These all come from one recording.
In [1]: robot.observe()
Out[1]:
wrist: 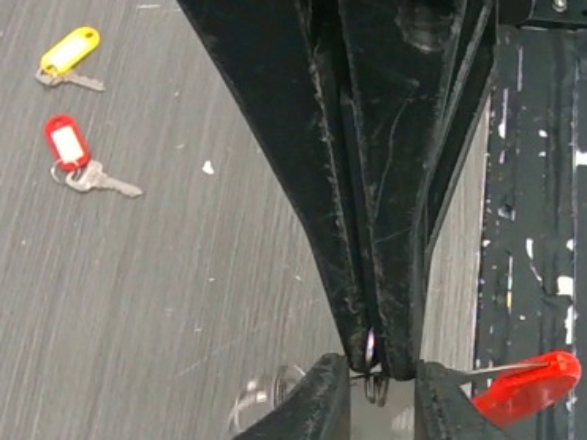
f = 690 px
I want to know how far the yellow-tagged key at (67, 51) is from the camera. 54.5 centimetres.
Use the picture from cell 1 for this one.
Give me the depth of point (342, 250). 12.5 centimetres.
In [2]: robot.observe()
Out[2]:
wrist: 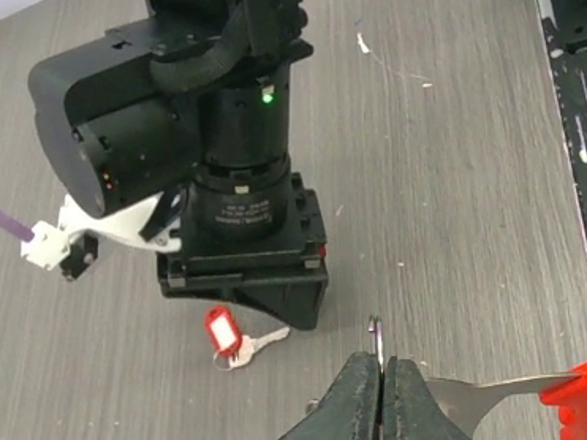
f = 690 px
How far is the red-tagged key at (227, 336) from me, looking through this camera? 52.6 centimetres.
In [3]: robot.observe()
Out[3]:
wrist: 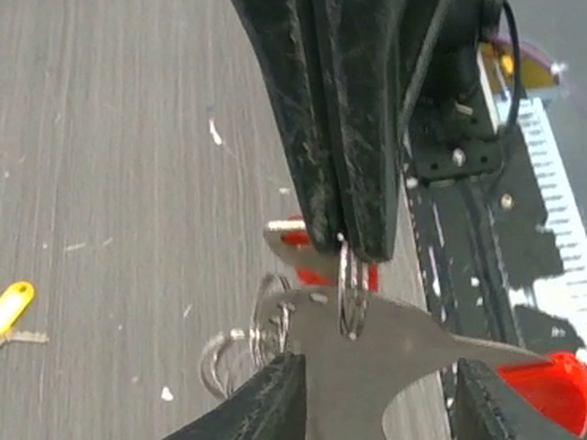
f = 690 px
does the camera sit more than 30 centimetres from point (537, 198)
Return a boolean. True
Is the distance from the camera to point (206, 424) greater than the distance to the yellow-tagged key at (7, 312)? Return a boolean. False
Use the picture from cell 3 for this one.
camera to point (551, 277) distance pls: 48.1 centimetres.
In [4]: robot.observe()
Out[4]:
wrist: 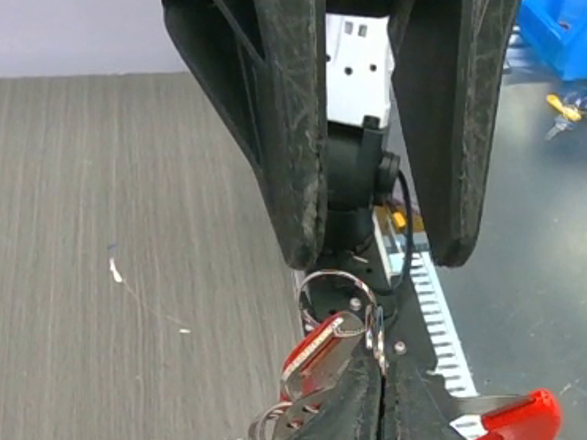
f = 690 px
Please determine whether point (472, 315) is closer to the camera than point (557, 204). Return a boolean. True
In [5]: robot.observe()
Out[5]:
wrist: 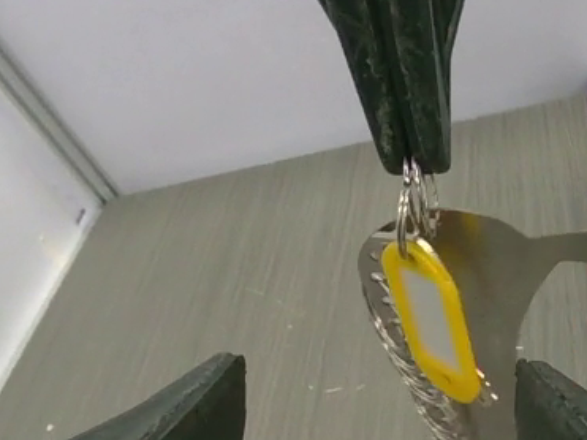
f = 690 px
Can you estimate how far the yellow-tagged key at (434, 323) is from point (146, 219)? 85.8 centimetres.
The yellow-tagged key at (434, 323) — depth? 14.9 centimetres.
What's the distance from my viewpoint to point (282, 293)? 74.0 centimetres.
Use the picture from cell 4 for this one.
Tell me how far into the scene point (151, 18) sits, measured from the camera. 79.7 centimetres.
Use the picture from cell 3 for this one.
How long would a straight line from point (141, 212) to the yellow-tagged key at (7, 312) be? 12.5 centimetres.
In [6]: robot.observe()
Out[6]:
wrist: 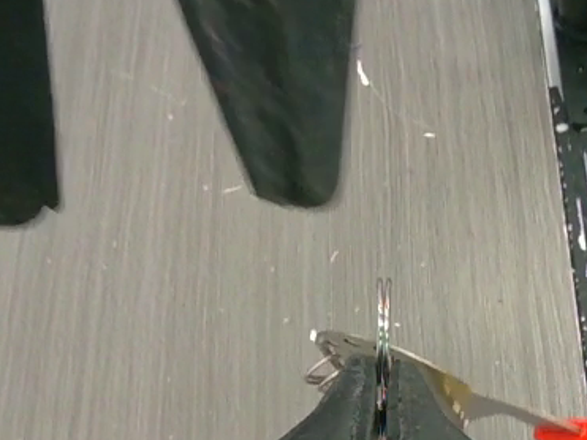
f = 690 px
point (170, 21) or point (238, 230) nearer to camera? Point (238, 230).
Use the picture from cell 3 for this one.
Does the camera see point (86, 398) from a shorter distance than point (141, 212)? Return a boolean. True
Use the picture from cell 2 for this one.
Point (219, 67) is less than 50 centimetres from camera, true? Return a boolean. True
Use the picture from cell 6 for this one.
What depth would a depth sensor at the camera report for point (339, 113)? 7.4 centimetres.
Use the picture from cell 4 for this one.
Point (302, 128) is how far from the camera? 12.6 centimetres.
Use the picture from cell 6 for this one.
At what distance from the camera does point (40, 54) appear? 9.7 centimetres.
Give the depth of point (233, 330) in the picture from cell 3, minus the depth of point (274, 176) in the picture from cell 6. 43.2 centimetres.
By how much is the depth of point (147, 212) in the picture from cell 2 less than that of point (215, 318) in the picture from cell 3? 11.8 centimetres.
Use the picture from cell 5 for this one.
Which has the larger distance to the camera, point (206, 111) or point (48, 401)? Point (206, 111).
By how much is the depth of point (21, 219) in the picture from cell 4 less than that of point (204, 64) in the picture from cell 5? 24.5 centimetres.
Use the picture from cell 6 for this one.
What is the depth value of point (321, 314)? 51.5 centimetres.
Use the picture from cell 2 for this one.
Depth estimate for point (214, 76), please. 32.1 centimetres.
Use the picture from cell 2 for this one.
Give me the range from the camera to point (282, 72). 34.6 centimetres.
